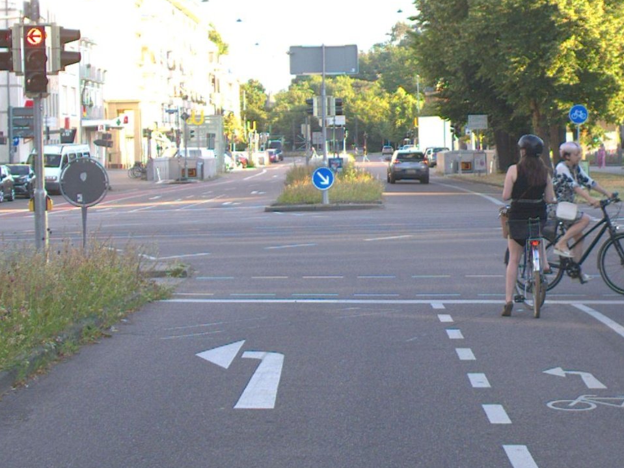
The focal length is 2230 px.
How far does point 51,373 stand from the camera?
1528 centimetres

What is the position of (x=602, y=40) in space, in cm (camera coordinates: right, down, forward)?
(979, -651, 7516)

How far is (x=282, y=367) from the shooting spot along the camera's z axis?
16058mm

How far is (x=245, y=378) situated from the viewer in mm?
15206

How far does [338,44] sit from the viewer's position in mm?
65116

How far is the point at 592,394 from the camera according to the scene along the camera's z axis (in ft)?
47.3

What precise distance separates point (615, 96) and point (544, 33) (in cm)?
392

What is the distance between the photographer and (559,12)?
7944 centimetres

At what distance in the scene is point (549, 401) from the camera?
13.9 metres

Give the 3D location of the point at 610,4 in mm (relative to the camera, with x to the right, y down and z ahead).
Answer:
(10141, -7769, 75761)

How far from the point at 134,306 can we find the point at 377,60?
4614 cm

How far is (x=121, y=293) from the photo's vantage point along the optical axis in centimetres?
2040

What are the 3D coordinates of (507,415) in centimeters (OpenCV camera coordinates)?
(116, 106, 1314)

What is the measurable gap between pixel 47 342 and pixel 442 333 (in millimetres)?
4539

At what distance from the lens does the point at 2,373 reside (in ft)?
46.6
